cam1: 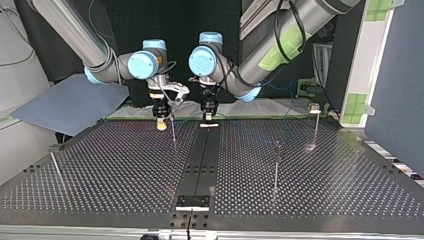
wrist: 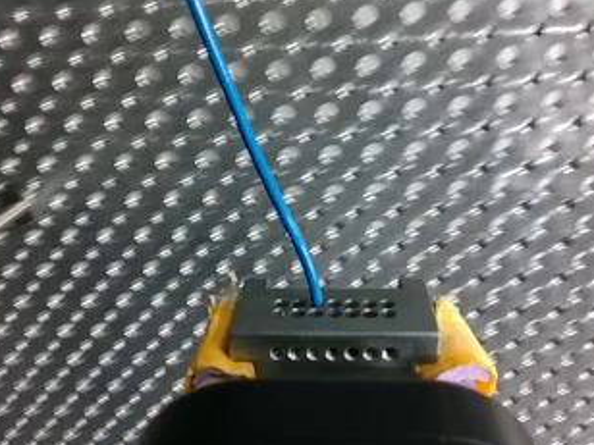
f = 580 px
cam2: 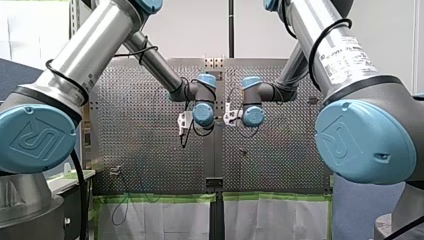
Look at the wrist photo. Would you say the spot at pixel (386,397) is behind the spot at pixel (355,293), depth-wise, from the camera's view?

no

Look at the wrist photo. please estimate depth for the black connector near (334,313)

11.8 cm

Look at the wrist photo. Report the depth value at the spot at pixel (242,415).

7.7 cm

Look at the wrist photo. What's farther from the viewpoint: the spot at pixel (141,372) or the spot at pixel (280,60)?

the spot at pixel (141,372)

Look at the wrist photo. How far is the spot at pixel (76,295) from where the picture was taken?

32.9 cm

